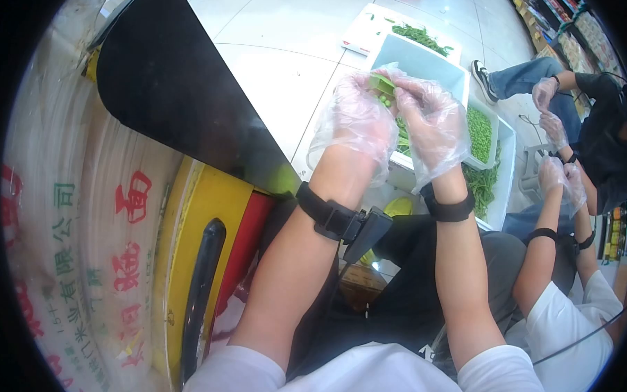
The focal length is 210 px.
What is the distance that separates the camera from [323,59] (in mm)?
841

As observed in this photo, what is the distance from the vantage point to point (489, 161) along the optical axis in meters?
0.603

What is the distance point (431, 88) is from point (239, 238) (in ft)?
0.922

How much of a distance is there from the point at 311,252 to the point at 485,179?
0.843 meters

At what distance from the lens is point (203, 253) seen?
0.151m

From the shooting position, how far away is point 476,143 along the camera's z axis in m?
0.631

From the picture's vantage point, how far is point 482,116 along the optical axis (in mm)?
657

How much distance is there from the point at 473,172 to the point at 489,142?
0.152 m

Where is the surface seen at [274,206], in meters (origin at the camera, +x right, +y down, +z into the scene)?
(-0.057, 0.015, 0.308)

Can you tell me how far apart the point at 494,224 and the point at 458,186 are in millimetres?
704

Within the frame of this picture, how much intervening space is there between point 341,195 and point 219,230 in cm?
11.9

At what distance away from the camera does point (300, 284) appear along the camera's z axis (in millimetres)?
221

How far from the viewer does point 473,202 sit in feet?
0.678

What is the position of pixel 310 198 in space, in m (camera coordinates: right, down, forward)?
(-0.003, 0.003, 0.219)

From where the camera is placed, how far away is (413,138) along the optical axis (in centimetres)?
21.1

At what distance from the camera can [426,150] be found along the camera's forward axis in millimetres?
202

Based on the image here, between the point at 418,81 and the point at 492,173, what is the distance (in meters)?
0.804

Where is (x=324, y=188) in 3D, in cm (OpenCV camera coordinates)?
(1.1, -0.8, 21.1)
